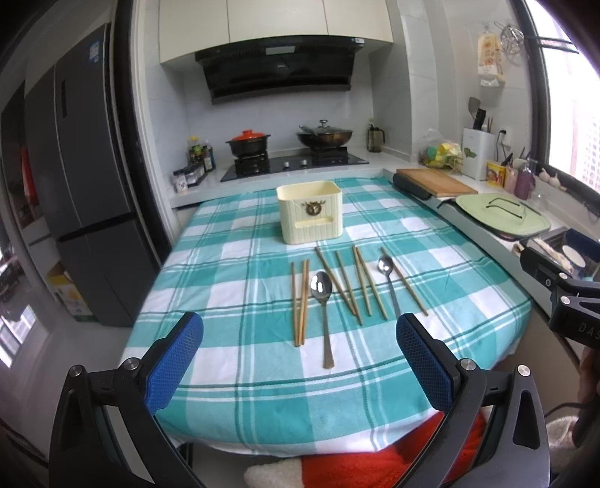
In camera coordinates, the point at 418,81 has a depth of 0.847 meters.
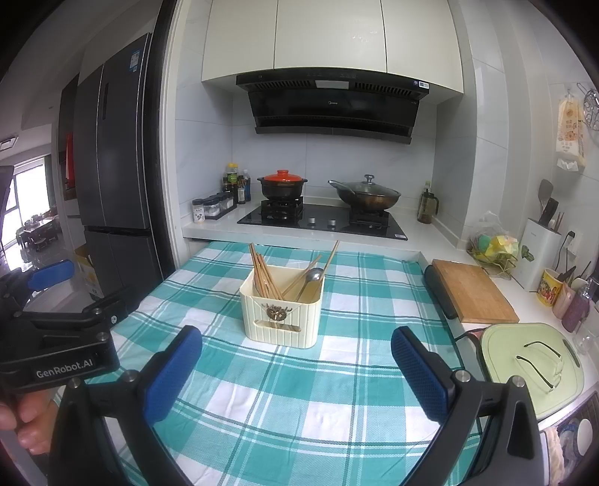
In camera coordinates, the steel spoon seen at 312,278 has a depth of 0.496 meters.
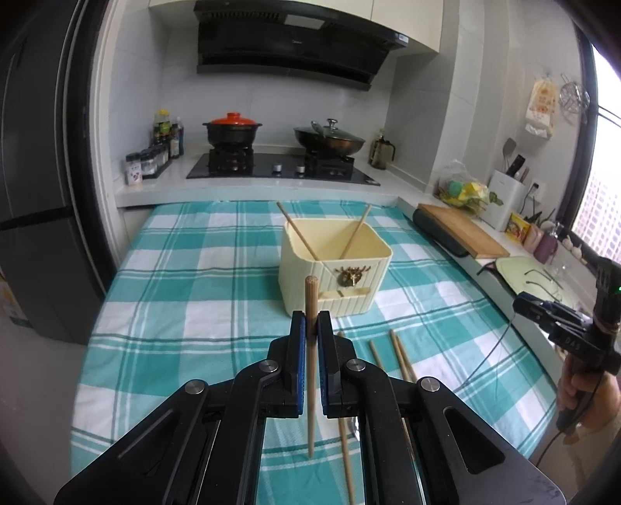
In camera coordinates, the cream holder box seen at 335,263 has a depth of 0.326 meters.
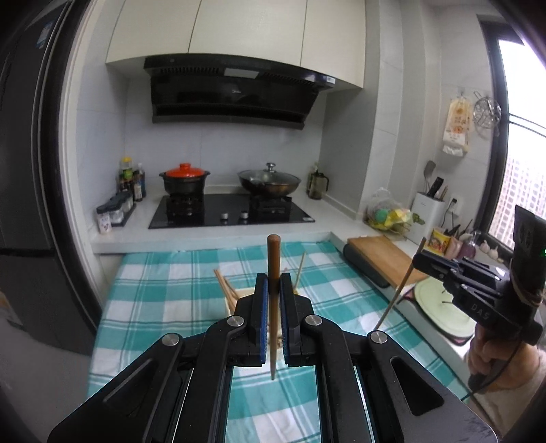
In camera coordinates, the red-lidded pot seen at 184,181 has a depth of 0.848 meters.
